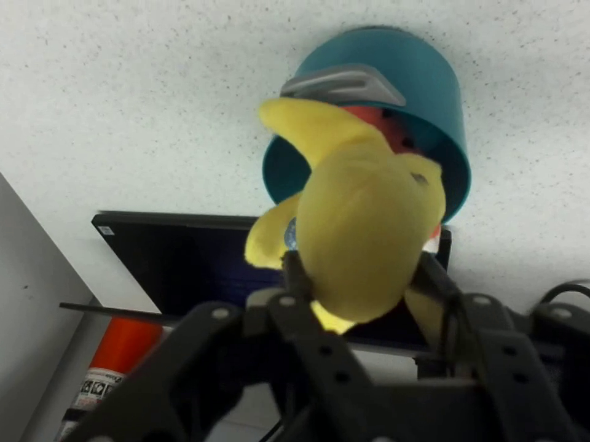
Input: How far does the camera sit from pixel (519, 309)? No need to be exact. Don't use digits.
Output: forty-six centimetres
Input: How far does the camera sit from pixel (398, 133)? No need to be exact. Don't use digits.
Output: twenty-seven centimetres
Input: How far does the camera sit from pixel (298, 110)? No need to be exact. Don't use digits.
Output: nineteen centimetres
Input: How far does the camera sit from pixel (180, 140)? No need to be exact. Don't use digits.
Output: thirty-seven centimetres
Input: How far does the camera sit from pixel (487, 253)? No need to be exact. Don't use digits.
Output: forty-one centimetres
